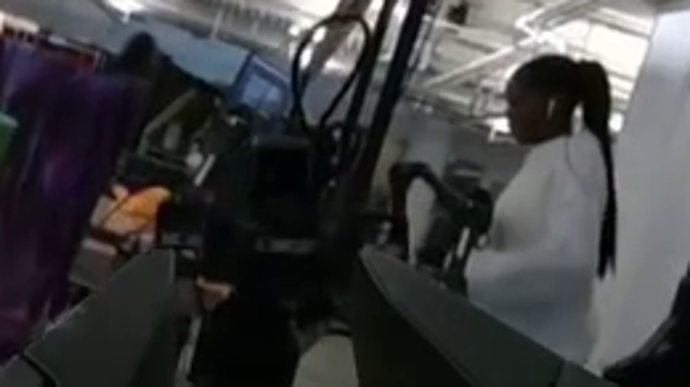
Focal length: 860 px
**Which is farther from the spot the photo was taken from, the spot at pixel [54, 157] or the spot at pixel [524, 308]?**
the spot at pixel [524, 308]

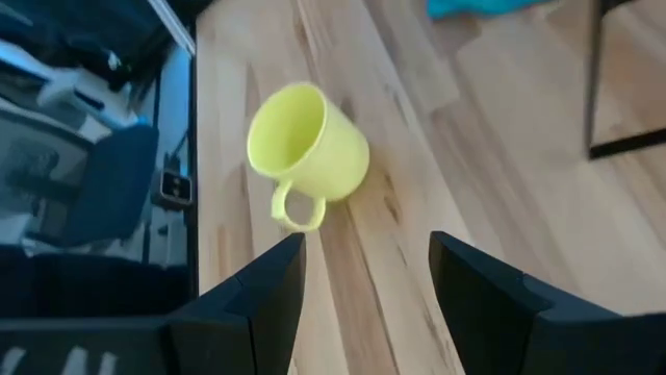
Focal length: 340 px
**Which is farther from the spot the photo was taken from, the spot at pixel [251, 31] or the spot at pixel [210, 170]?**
the spot at pixel [251, 31]

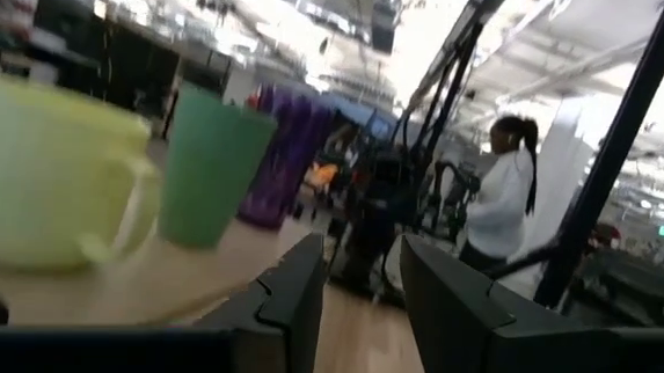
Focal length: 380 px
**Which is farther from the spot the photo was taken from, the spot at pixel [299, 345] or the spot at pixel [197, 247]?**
the spot at pixel [197, 247]

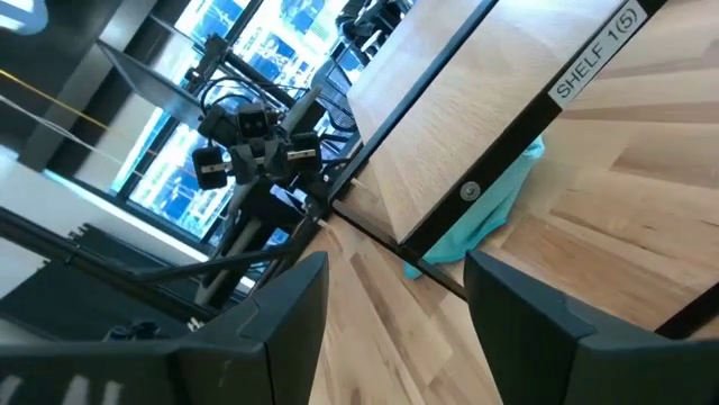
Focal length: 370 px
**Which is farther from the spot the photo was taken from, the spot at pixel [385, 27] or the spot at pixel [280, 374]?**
the spot at pixel [385, 27]

